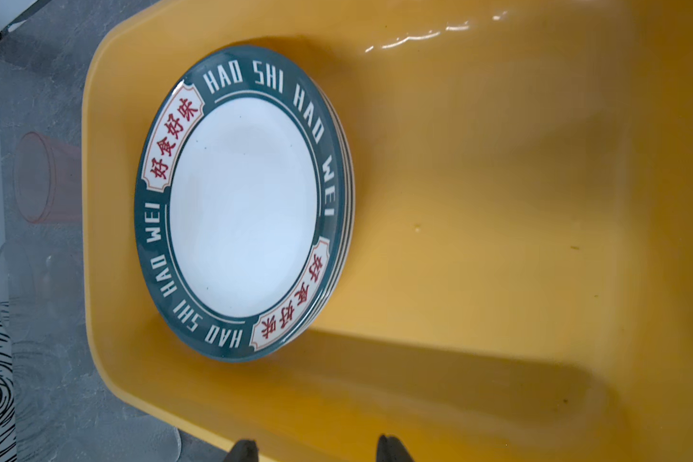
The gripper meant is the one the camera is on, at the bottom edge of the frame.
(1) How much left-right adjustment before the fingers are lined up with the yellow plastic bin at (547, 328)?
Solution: right: 12.1 cm
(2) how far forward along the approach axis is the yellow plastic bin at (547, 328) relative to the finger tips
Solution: 7.2 cm
